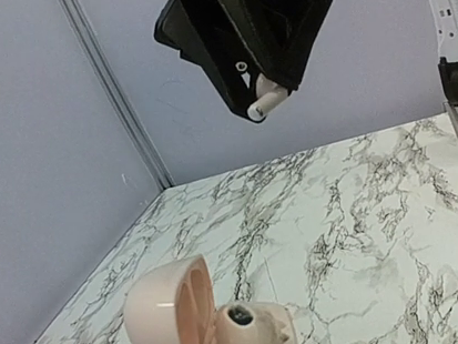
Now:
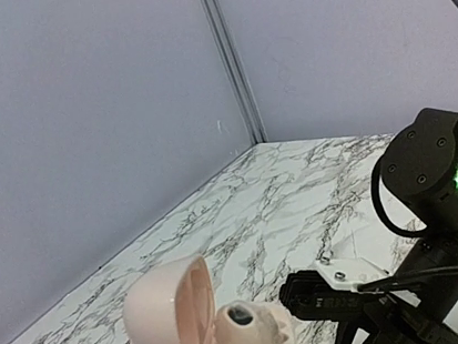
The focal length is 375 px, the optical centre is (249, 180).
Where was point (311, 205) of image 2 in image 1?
[222, 241]
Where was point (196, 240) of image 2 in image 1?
[119, 297]
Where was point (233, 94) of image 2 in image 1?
[133, 145]
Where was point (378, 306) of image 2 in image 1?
hidden
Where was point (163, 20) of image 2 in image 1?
[53, 83]
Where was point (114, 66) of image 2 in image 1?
[11, 137]
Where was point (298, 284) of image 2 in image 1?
hidden
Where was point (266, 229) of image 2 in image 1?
hidden
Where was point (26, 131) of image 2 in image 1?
out of view
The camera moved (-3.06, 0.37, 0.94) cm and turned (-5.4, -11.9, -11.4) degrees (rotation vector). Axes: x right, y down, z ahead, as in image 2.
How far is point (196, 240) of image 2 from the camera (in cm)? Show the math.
In image 1: (119, 297)
Lens distortion: too large to triangulate
Depth by eye ≈ 61.9 cm
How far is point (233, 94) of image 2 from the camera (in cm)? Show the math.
In image 1: (133, 145)
Lens distortion: too large to triangulate
Depth by eye ≈ 96.8 cm
